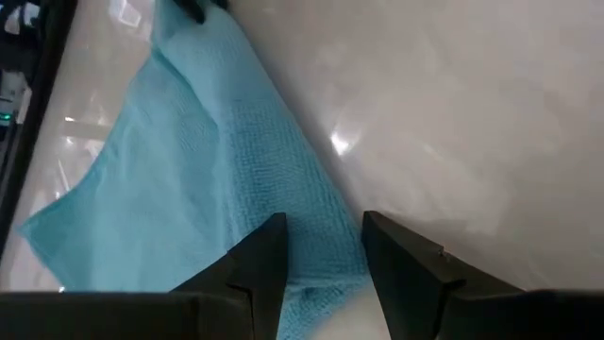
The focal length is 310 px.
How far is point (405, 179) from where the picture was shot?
10.4 cm

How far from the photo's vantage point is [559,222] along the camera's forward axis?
0.081 m

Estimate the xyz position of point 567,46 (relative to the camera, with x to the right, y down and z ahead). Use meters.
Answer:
(0.072, -0.034, 0.082)

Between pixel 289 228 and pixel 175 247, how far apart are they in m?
0.083

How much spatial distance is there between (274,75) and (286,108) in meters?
0.025

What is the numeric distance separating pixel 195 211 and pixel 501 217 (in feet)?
0.423

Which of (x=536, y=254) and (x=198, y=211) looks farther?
(x=198, y=211)

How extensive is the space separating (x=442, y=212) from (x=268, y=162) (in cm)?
6.4

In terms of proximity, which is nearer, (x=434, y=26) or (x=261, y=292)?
(x=261, y=292)

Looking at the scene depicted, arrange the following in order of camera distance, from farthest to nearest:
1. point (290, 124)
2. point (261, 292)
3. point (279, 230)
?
point (290, 124)
point (279, 230)
point (261, 292)

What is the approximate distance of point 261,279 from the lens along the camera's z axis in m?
0.063

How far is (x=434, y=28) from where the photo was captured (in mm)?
102

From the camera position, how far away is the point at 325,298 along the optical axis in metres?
0.111

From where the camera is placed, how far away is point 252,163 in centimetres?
11.8

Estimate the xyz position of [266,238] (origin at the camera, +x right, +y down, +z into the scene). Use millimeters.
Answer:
(-10, 17, 79)

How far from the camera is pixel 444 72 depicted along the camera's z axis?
9.9cm

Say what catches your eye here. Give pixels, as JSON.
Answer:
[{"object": "turned-over band", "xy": [321, 240]}, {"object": "thicker band", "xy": [282, 161]}]

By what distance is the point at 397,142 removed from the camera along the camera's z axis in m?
0.106
